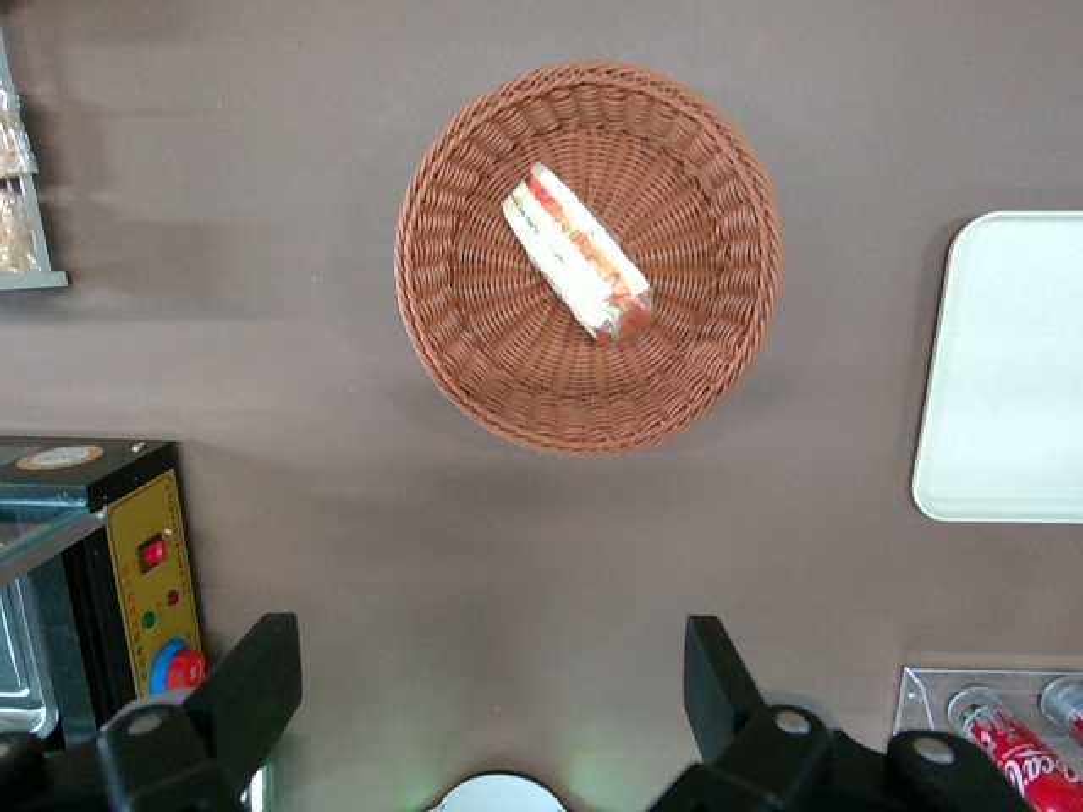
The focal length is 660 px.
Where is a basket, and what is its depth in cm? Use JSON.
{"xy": [491, 366], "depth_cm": 56.0}
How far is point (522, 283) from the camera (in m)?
0.54
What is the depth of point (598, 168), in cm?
51.7
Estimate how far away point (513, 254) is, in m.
0.53
